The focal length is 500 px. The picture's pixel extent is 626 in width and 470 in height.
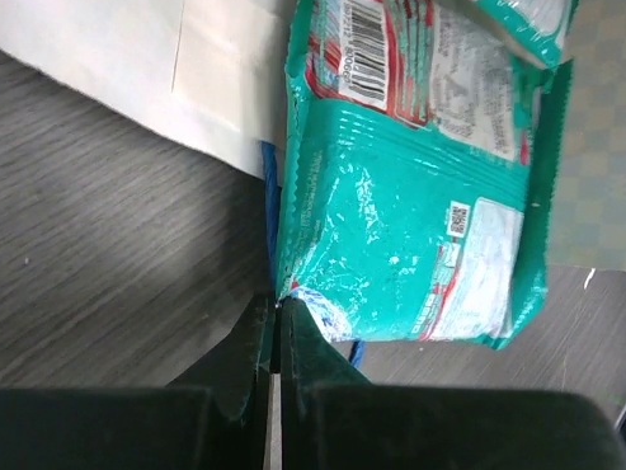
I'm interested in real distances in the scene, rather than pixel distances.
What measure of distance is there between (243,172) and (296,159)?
0.02 metres

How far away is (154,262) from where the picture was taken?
0.463 ft

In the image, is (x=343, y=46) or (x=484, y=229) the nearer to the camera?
(x=343, y=46)

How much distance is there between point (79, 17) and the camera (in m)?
0.12

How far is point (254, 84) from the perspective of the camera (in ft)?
0.51

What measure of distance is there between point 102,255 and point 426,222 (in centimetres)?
10.6

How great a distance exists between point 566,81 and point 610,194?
0.190 ft

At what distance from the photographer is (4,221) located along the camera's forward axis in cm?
11.5

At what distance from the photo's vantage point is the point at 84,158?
12.6 cm

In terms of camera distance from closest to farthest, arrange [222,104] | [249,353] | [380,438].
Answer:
1. [380,438]
2. [249,353]
3. [222,104]

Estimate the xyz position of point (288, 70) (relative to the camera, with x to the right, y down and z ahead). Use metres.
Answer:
(-0.007, -0.048, 0.147)

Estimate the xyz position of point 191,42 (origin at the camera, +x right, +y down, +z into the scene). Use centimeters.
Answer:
(-3.5, -5.5, 14.2)

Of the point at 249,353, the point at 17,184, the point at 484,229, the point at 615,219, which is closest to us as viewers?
the point at 249,353

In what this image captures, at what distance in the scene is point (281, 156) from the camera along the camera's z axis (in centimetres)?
15.9

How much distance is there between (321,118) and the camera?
0.486ft

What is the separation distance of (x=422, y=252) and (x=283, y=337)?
84 mm

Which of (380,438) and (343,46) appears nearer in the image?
(380,438)

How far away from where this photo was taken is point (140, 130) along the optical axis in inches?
5.32

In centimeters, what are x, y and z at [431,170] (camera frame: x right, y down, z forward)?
(4.0, -2.2, 17.5)

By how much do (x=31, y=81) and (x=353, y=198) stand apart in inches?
3.62

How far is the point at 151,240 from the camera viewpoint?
0.460ft

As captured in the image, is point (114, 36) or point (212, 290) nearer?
point (114, 36)

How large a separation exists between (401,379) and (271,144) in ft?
0.41
